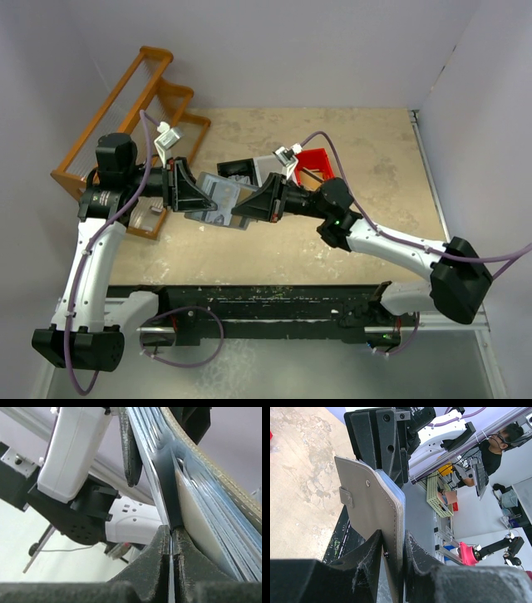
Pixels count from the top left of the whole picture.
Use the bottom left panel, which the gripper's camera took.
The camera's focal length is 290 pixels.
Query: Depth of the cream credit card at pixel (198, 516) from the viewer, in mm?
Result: 117 mm.
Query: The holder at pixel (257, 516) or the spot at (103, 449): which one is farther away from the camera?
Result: The spot at (103, 449).
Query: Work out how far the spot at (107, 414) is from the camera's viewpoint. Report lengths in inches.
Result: 13.2 in.
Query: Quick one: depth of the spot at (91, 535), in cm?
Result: 46.3 cm.
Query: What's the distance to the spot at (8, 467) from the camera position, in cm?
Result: 119.3 cm.
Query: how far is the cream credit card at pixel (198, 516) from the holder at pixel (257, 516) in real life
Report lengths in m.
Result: 0.024 m.
